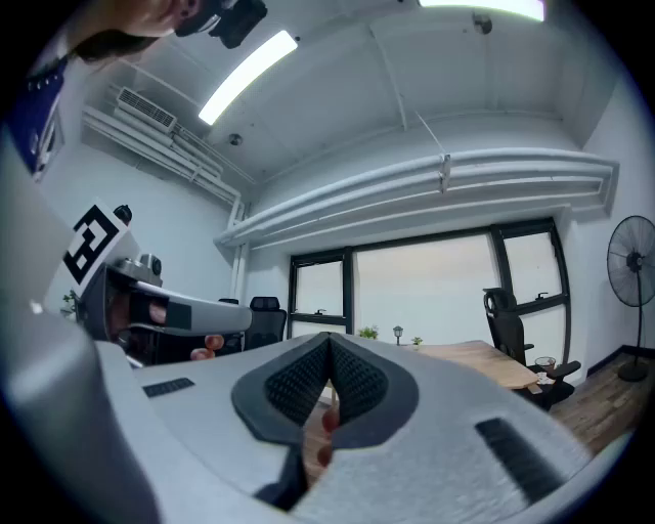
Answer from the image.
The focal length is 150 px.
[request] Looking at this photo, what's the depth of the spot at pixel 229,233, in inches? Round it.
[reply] Looks like 76in.
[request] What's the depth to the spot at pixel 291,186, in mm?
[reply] Close to 2136mm.
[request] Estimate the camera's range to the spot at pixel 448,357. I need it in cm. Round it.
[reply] Depth: 71cm.
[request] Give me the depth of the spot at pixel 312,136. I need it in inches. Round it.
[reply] I'd say 71in.
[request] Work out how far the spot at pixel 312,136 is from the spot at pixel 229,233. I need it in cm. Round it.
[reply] approx 178cm
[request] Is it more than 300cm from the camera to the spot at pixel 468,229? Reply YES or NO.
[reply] NO
